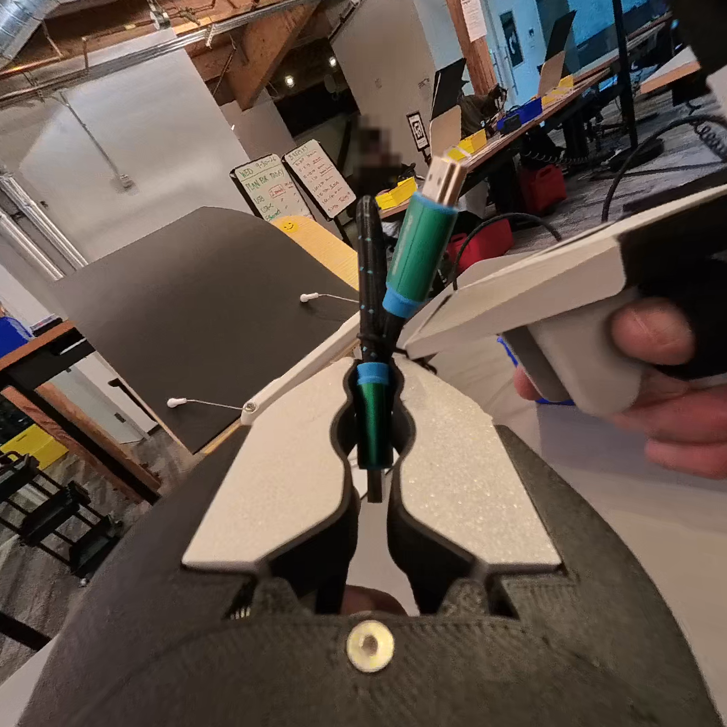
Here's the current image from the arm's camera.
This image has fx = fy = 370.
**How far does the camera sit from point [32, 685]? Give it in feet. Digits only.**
1.6

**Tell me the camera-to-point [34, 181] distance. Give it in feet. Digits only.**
11.9

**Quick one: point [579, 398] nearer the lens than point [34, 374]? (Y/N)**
Y

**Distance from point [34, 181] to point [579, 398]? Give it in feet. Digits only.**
16.3

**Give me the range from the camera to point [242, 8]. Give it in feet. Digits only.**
15.1

